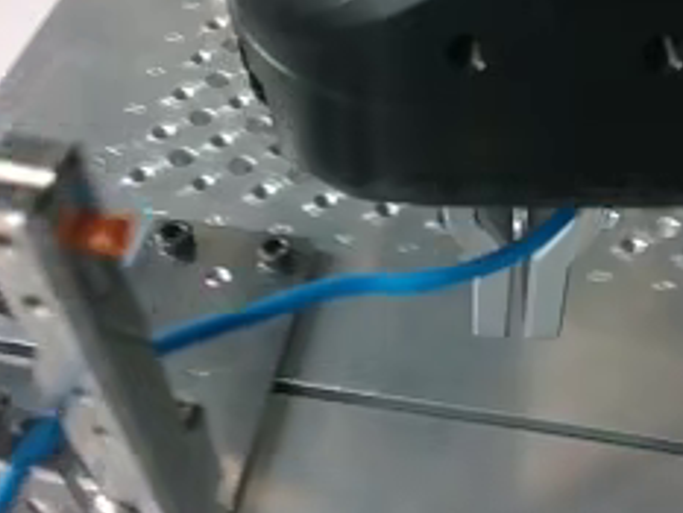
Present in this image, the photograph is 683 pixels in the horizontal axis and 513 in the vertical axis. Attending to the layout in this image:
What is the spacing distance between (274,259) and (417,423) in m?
0.07

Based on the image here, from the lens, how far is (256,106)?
32.1cm

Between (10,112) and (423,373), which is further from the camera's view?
(10,112)

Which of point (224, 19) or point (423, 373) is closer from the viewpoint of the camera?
point (423, 373)

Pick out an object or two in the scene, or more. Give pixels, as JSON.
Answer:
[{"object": "blue cable", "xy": [306, 297]}]

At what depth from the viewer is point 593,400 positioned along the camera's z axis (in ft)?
0.80

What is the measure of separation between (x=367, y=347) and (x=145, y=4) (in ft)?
0.59

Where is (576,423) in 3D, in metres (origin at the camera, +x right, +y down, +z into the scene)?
(0.064, 0.046, 0.240)

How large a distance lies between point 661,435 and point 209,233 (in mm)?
146

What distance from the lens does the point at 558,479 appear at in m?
0.23

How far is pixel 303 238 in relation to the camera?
0.28 metres

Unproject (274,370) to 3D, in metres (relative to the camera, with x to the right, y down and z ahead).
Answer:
(-0.018, 0.032, 0.250)

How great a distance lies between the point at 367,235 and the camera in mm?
284

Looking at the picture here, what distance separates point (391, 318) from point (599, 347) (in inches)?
2.44

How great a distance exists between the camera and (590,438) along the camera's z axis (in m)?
0.24

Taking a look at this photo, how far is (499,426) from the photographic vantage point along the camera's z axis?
24.0cm

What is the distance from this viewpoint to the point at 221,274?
270 mm
